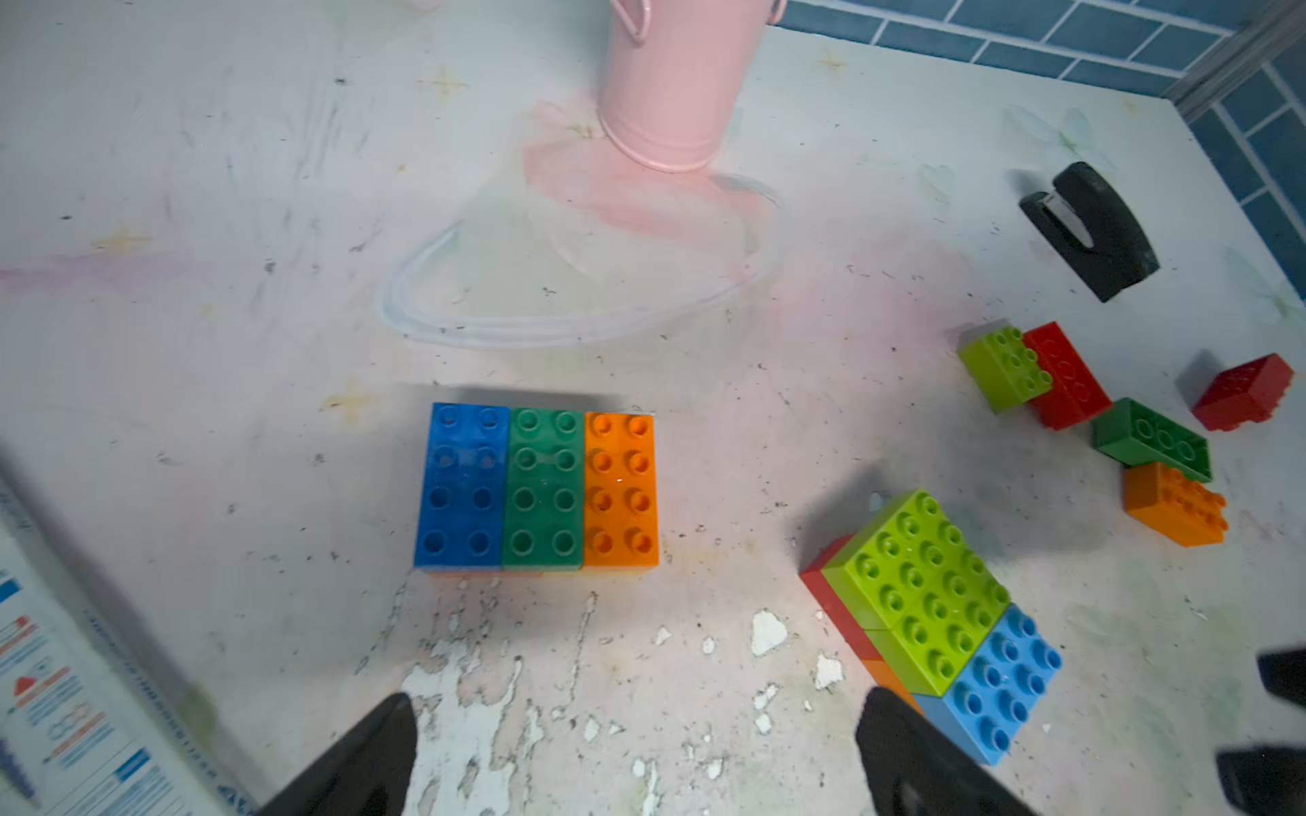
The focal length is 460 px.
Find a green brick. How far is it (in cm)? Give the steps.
Pixel: (546, 437)
Opposite edges: (542, 570), (544, 411)
Span in pixels = sqrt((544 - 542)^2 + (570 - 411)^2) = 159 px
Real span ≈ 6.3 cm
Depth = focal length * real span / span in pixels = 460 * 6.3 / 159 = 18.2 cm
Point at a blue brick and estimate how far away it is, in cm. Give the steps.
Pixel: (460, 522)
Opposite edges: (457, 571), (467, 405)
Span in pixels = sqrt((467 - 457)^2 + (571 - 405)^2) = 166 px
Real span ≈ 6.4 cm
Depth = focal length * real span / span in pixels = 460 * 6.4 / 166 = 17.7 cm
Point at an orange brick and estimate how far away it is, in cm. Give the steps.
Pixel: (619, 434)
Opposite edges: (621, 567), (623, 414)
Span in pixels = sqrt((623 - 621)^2 + (567 - 414)^2) = 153 px
Real span ≈ 6.3 cm
Depth = focal length * real span / span in pixels = 460 * 6.3 / 153 = 18.9 cm
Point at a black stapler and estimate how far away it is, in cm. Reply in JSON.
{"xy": [1113, 262], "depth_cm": 35.7}
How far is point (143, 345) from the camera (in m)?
0.215
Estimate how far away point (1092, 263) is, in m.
0.366
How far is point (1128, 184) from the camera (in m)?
0.445
